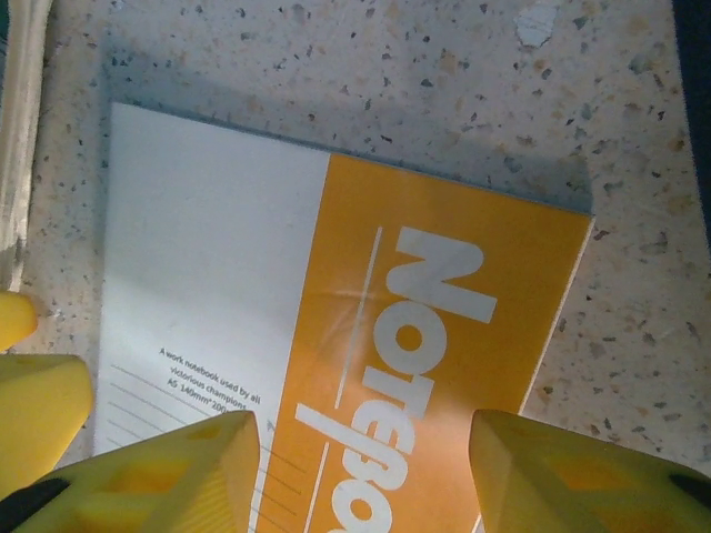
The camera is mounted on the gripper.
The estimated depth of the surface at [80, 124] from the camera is 14.5 cm.
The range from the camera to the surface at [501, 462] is 7.4 cm.
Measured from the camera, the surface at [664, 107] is 8.1 cm away.
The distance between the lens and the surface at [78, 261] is 15.8 cm.
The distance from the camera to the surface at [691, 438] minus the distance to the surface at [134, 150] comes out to -4.7 cm.
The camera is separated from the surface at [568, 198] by 9.1 cm.
